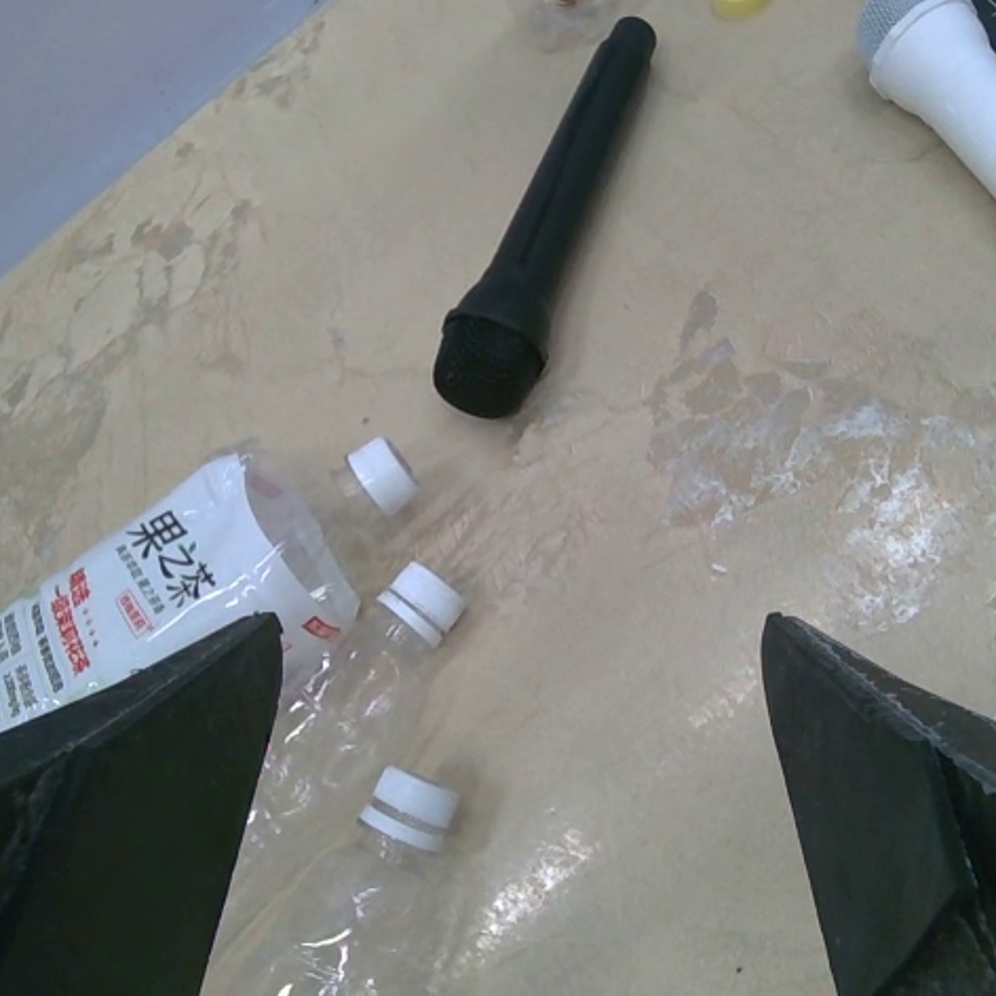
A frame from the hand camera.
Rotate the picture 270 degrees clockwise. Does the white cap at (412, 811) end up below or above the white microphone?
Below
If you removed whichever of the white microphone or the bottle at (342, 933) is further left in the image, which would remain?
The white microphone
